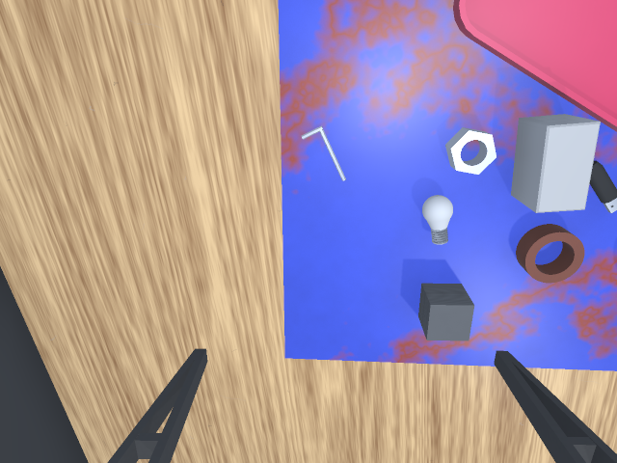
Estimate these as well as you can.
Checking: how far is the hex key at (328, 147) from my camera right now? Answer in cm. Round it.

about 33 centimeters

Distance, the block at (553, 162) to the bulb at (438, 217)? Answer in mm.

about 89 millimeters

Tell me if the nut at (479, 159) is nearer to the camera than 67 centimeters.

yes

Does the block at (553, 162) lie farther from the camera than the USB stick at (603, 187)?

no

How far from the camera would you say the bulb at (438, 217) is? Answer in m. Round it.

about 0.33 meters

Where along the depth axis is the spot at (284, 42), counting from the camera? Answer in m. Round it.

about 0.31 meters

